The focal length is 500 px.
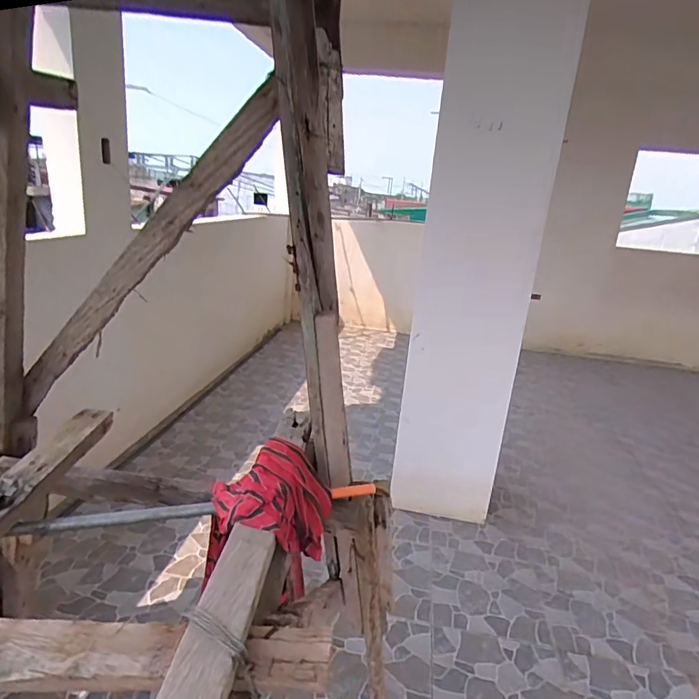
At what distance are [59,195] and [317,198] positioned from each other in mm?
1670

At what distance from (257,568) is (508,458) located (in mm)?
2273

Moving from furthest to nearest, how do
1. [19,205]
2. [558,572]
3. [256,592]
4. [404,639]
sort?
[558,572] > [404,639] > [19,205] > [256,592]

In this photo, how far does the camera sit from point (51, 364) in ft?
4.147

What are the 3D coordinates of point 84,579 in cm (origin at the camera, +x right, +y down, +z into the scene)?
(-92.0, 79.8, 172.7)

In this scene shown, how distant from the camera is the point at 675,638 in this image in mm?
1703

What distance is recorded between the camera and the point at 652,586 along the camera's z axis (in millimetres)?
1927

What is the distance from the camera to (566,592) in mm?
1876

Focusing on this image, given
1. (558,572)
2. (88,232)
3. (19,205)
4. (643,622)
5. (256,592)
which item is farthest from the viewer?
(88,232)

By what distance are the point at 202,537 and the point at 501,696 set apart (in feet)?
3.851

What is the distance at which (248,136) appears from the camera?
1.081 metres

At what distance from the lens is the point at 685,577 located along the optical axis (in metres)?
1.987

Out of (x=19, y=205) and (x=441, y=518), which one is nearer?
(x=19, y=205)

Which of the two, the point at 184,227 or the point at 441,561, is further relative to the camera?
the point at 441,561

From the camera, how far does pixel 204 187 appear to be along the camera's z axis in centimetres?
111.3

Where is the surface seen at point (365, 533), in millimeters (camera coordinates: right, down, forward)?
(38, 440, 1195)

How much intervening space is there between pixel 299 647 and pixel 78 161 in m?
2.122

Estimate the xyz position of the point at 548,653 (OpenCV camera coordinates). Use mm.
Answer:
(636, 971, 1593)

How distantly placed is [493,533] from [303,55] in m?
1.997

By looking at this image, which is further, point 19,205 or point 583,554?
point 583,554

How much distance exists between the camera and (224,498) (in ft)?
3.364

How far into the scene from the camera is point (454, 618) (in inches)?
67.56

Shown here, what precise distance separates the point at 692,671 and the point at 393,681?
97.2 centimetres
